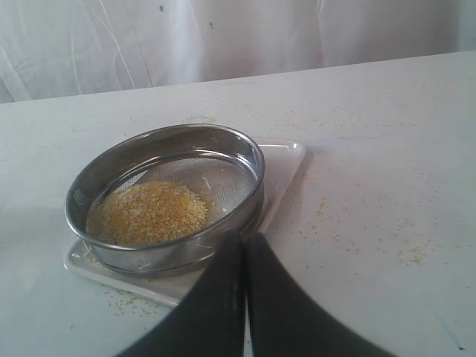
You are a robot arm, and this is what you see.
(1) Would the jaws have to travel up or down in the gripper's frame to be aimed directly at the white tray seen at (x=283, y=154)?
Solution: down
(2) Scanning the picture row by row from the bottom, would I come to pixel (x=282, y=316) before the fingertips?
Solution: yes
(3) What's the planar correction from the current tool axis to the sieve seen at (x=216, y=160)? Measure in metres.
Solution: left by 0.025 metres, then down by 0.087 metres
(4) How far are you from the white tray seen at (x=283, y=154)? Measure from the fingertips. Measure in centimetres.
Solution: 35.3 centimetres
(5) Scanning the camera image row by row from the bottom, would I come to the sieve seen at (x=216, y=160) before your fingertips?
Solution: no
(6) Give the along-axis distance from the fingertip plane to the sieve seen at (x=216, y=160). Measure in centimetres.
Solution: 34.1 centimetres
